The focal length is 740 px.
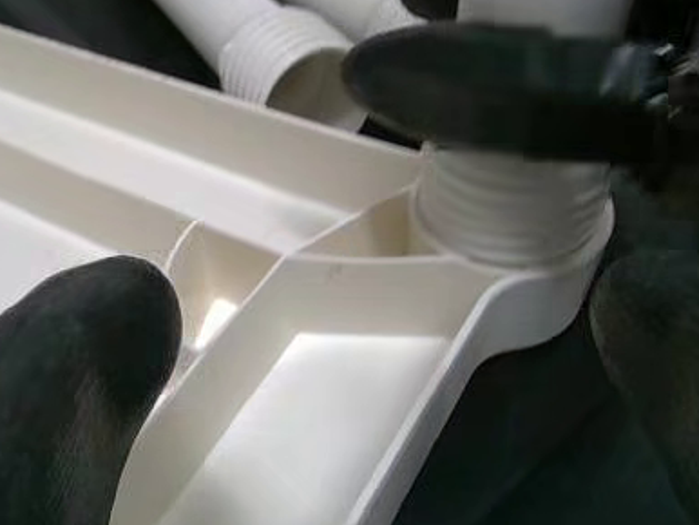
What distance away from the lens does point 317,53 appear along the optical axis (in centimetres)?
24.4

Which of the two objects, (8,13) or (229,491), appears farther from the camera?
(8,13)

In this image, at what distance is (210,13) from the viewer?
0.27 meters

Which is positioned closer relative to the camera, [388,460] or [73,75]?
[388,460]

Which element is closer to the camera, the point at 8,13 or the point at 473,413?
the point at 473,413

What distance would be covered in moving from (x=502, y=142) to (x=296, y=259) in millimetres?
56

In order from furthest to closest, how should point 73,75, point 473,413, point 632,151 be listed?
point 73,75 → point 473,413 → point 632,151

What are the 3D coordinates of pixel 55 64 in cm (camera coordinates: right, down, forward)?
(-10.1, -6.8, 25.0)

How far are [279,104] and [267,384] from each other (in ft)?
0.37

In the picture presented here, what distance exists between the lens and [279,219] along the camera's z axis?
0.22m

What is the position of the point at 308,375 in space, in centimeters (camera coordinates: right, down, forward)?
(-1.0, 2.8, 18.5)

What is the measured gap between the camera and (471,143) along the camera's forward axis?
15.5 cm

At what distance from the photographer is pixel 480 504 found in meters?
0.17

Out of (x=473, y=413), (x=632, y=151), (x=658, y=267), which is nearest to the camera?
(x=658, y=267)

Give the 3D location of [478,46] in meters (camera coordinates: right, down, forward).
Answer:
(0.025, -0.042, 0.144)

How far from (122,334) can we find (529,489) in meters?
0.12

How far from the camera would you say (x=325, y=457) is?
16.8 centimetres

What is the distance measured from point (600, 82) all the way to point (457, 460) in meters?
0.09

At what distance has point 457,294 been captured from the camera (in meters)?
0.18

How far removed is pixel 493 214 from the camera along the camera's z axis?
17.4cm

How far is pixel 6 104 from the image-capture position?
0.874 ft

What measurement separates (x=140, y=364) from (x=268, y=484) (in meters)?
0.09

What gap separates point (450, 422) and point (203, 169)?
11.2 centimetres
